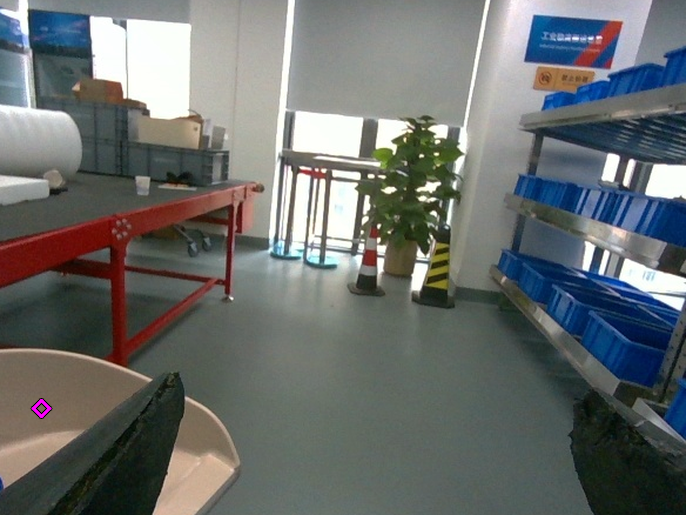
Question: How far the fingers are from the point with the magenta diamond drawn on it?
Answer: About 10.3 inches.

